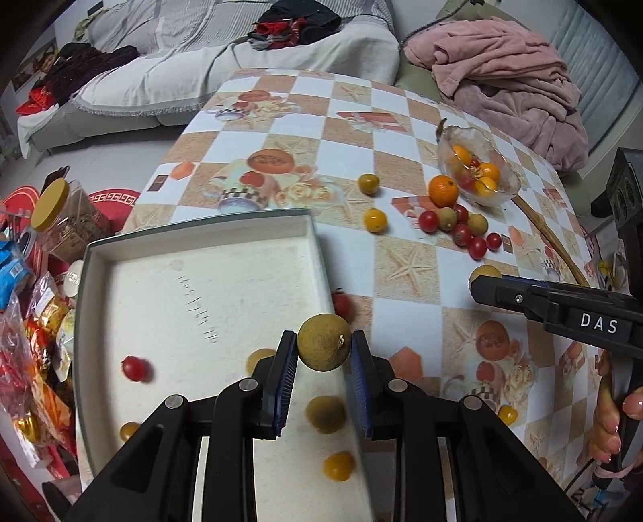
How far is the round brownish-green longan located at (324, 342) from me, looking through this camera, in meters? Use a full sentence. The estimated depth of the round brownish-green longan located at (324, 342) from the camera is 0.106 meters.
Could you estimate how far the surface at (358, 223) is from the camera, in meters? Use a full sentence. The camera is separated from the surface at (358, 223) by 0.230 meters.
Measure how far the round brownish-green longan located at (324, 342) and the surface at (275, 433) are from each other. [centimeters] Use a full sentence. distance from the round brownish-green longan located at (324, 342) to the surface at (275, 433) is roughly 4.8 centimeters
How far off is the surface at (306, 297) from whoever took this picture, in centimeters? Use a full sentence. Measured from the camera, the surface at (306, 297) is 19.2 centimeters away.
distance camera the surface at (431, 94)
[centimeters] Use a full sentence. The surface at (431, 94) appears at a camera distance of 54.7 centimeters.
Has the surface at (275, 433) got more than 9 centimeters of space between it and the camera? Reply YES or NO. NO
